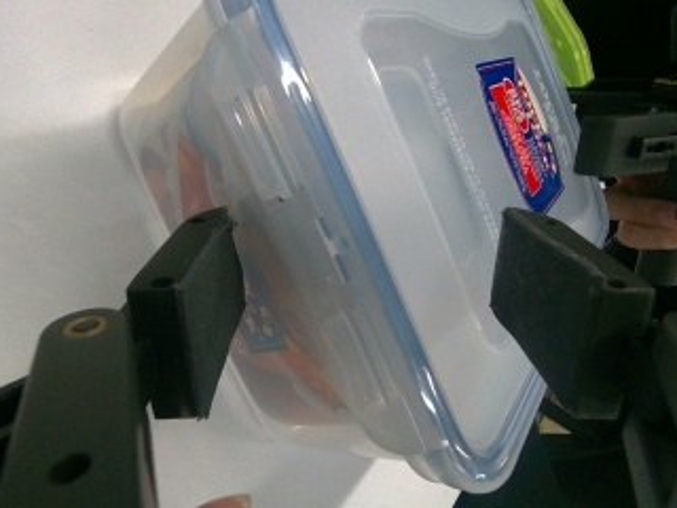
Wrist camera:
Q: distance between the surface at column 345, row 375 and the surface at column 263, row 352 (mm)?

Approximately 27 mm.

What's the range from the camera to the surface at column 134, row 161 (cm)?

About 12.0 cm.

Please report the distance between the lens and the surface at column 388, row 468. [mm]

It's roughly 165 mm from the lens.

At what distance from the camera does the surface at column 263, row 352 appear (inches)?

Maybe 4.1 in.

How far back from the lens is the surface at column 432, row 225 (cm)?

Depth: 9.0 cm.

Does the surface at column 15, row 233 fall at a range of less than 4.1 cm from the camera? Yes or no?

no

